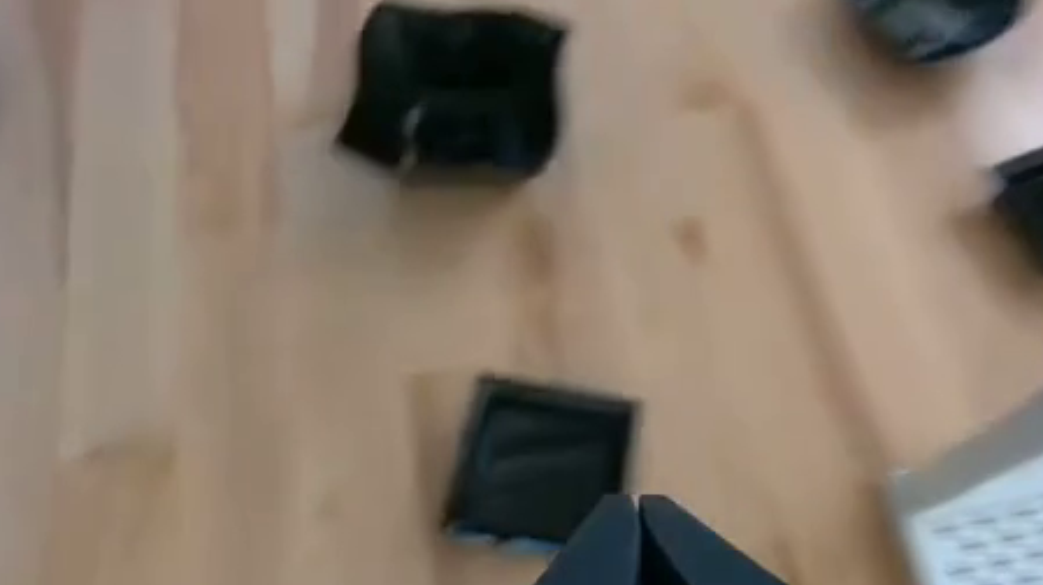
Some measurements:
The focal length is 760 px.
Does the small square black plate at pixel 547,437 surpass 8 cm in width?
Nope
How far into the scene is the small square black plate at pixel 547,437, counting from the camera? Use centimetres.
28.1 cm
